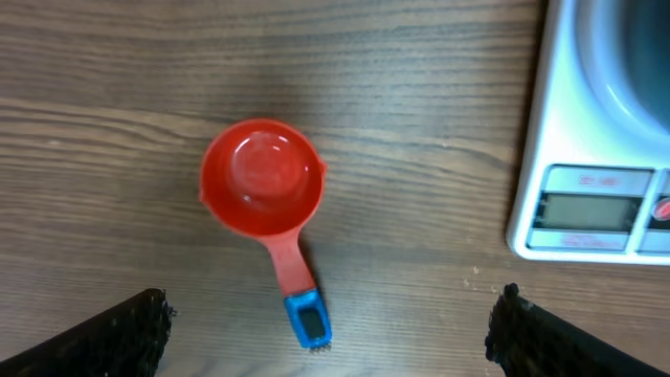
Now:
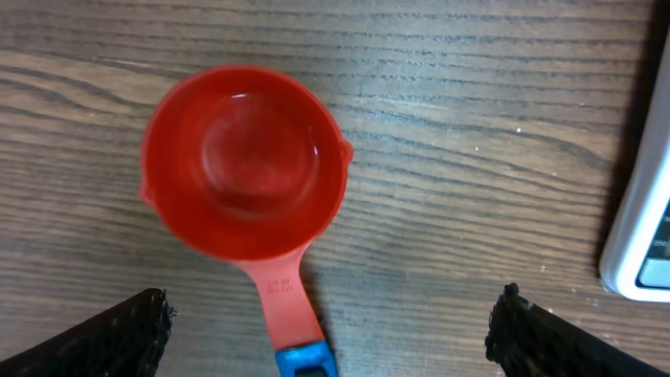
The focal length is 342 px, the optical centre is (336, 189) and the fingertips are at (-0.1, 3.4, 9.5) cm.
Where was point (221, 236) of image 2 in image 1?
[247, 221]
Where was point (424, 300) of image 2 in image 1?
[385, 264]
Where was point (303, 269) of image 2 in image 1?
[300, 243]
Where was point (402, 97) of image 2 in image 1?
[363, 127]
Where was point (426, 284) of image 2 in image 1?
[386, 253]
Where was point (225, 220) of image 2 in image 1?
[249, 212]
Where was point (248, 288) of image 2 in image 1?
[264, 258]
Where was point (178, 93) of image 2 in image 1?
[221, 137]
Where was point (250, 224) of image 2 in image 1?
[265, 215]
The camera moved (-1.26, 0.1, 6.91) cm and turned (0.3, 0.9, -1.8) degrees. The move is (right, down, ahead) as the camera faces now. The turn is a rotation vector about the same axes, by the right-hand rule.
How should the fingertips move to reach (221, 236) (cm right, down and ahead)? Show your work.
Match in image 1: (247, 221)
Lens distortion: small
Corrected for the turn = (247, 221) rotated by (-0.3, -0.9, 1.8) degrees = (240, 220)
Disparity in x = 240 - 221 = 19 px
Pixels from centre = 240 - 336 = -96 px
Depth = (focal length * move right - pixels from centre * move ahead) / disparity = (342 * (-1.26) - (-96) * 6.91) / 19 = (-430.92 - (-663.36)) / 19 = 232.44 / 19 = 12.2 cm
Right of the camera = (x - centre x) * depth / focal length = (221 - 336) * 12.2 / 342 = -4.1 cm
Down from the camera = (y - centre y) * depth / focal length = (236 - 189) * 12.2 / 342 = 1.7 cm
Offset = (right, down, depth) - fingertips = (-4.1, 1.7, 12.2) - (-0.1, 3.4, 9.5) = (-4.0, -1.7, 2.7) cm
Would the fingertips close on that exact spot? no
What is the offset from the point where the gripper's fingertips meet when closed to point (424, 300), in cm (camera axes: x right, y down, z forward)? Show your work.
Match in image 1: (385, 264)
Lens distortion: small
Corrected for the turn = (385, 264) rotated by (-0.3, -0.9, 1.8) degrees = (377, 267)
Disparity in x = 377 - 424 = -47 px
Pixels from centre = 377 - 336 = 41 px
Depth = (focal length * move right - pixels from centre * move ahead) / disparity = (342 * (-1.26) - 41 * 6.91) / (-47) = (-430.92 - 283.31) / (-47) = -714.23 / (-47) = 15.2 cm
Right of the camera = (x - centre x) * depth / focal length = (424 - 336) * 15.2 / 342 = 3.9 cm
Down from the camera = (y - centre y) * depth / focal length = (300 - 189) * 15.2 / 342 = 4.9 cm
Offset = (right, down, depth) - fingertips = (3.9, 4.9, 15.2) - (-0.1, 3.4, 9.5) = (4.0, 1.5, 5.7) cm
Would the fingertips close on that exact spot? no
